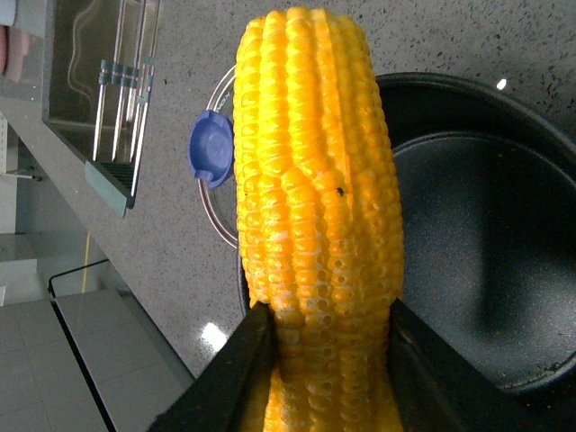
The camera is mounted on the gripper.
The surface at <382, 183>: less than 50mm from camera? Answer in JSON. Answer: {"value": false}
The surface at <231, 278>: less than 200mm from camera? Answer in JSON. Answer: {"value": false}
The surface at <319, 325>: less than 40mm from camera? Answer in JSON. Answer: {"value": false}
